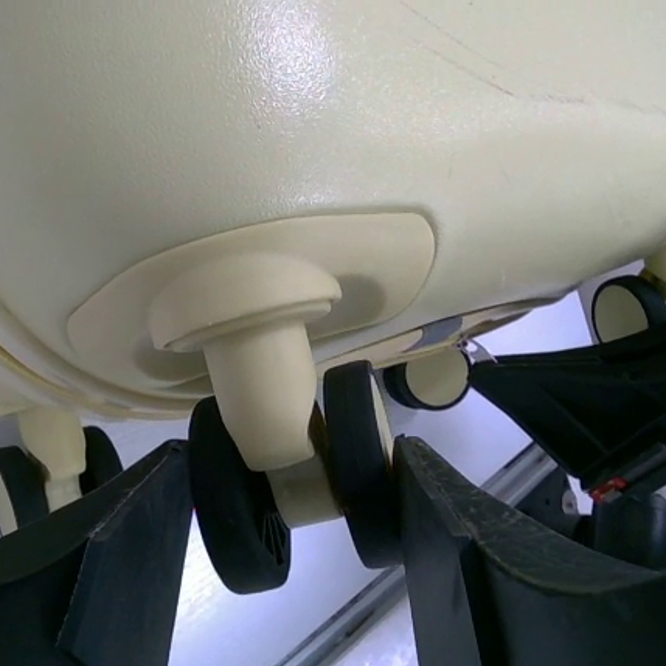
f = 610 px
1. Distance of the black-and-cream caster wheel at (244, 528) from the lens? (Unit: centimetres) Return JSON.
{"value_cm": 14.5}
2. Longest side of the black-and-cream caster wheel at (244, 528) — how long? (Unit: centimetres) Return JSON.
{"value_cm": 4.7}
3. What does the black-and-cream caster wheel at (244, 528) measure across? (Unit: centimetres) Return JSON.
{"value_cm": 1.9}
